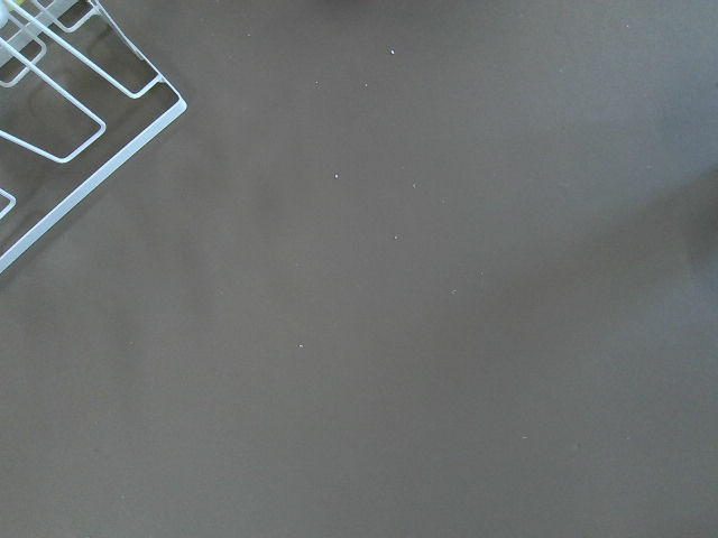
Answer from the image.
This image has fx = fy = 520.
Operator: Find the distance between the surface at (512, 35) and the surface at (198, 374). Give it in cm.
Robot: 36.2 cm
Operator: Compute the depth of the surface at (318, 411) in camera coordinates. Give it in cm.
Robot: 38.4 cm
Operator: Along the viewing direction, how far away is the surface at (58, 64)? Give it in cm.
Robot: 41.3 cm
Operator: Give the depth of the surface at (288, 399) relative to the camera. Give it in cm.
Robot: 38.5 cm
Operator: Determine the distance from the surface at (94, 244) to the surface at (288, 399). Give it in cm.
Robot: 18.8 cm
Operator: From this vantage point, how far off is the surface at (94, 244)? Give it in cm.
Robot: 39.6 cm
Operator: Length of the straight line joining the surface at (58, 64) and the surface at (318, 411)? Give it in cm.
Robot: 34.1 cm
Operator: Let me know the depth of the surface at (19, 193). Give it in cm.
Robot: 40.1 cm
